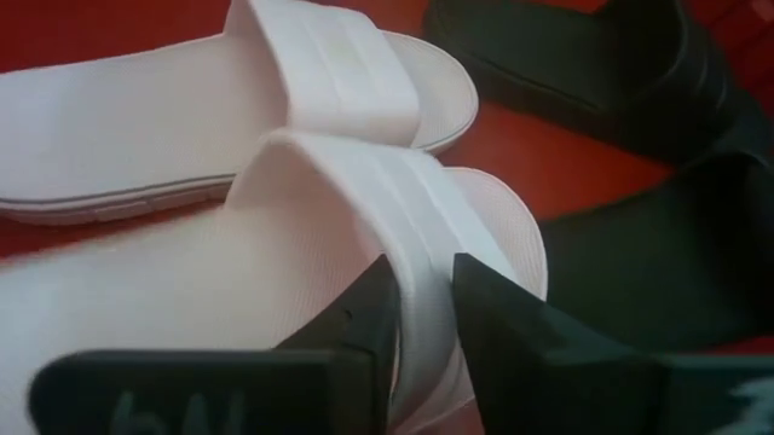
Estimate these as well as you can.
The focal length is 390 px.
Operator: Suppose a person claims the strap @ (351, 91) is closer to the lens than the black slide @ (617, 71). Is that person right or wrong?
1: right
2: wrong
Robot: 1
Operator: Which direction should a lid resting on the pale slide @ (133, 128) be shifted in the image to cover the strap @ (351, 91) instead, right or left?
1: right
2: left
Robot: 1
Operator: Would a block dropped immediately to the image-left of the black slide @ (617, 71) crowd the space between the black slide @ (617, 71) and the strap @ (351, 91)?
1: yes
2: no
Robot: 1
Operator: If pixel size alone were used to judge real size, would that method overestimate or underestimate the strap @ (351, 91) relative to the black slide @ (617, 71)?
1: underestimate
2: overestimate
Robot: 2
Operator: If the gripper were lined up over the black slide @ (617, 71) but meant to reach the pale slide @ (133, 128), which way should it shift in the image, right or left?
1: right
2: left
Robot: 2
